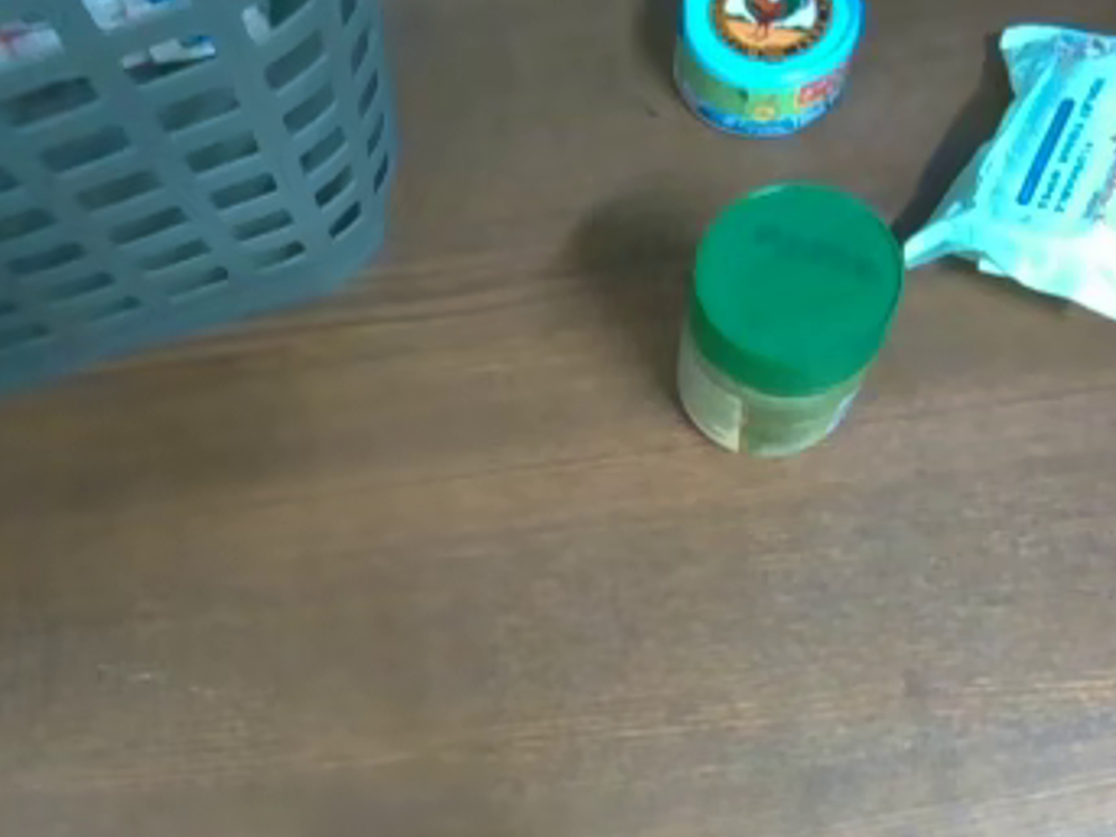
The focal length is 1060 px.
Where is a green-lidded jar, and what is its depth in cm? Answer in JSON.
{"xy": [795, 278], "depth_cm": 33.7}
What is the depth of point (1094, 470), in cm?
39.2
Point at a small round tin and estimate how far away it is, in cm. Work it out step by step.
Location: (772, 11)
Edge pixels: (678, 47), (854, 47)
Span in pixels = 854 − 678 = 176 px
Physical span ≈ 7.0 cm
Distance = focal length × physical span / span in pixels = 1060 × 7.0 / 176 = 42.2 cm
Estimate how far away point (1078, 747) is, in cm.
36.5
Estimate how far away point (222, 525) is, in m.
0.426
